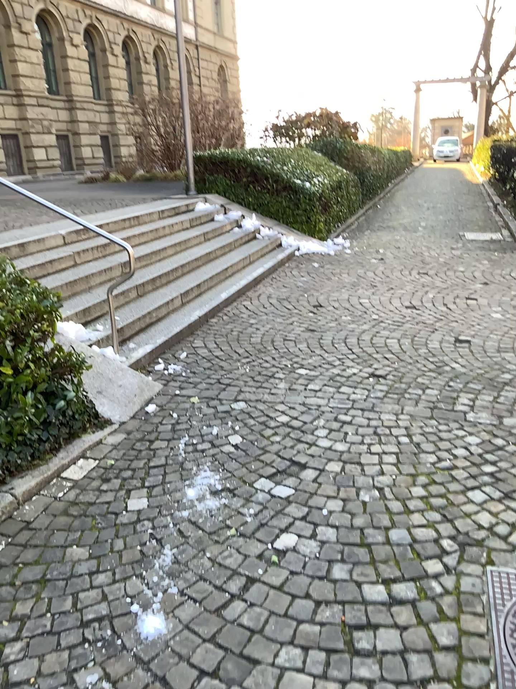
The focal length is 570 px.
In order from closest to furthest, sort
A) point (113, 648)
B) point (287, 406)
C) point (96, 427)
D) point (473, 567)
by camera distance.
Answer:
point (113, 648) < point (473, 567) < point (96, 427) < point (287, 406)

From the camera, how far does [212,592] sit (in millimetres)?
2197

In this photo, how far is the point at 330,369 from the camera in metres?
4.41

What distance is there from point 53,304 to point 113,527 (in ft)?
4.51

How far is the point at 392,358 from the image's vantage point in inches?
180

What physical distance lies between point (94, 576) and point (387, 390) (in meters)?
2.38

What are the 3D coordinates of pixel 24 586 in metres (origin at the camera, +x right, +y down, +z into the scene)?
(-0.93, 1.00, 2.28)

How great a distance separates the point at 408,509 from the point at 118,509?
54.7 inches

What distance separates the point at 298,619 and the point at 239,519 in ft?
2.13

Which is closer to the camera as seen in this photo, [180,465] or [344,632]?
[344,632]

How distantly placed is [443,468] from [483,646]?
114cm

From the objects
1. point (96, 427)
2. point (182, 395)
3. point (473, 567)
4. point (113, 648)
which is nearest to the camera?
point (113, 648)

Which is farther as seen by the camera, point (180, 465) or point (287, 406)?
point (287, 406)

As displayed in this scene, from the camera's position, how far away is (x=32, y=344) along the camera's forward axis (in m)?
3.13

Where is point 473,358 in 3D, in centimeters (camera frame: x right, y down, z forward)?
(172, 17, 452)

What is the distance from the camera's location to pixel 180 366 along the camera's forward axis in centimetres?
458

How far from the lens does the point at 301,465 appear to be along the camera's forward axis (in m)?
3.07

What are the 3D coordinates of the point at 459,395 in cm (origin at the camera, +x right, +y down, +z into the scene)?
(138, 40, 386)

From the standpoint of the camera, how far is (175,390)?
13.7ft

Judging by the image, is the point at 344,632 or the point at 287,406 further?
the point at 287,406

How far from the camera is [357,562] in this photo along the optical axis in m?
2.32

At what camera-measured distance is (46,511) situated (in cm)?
277

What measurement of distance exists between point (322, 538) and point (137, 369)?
2.46m
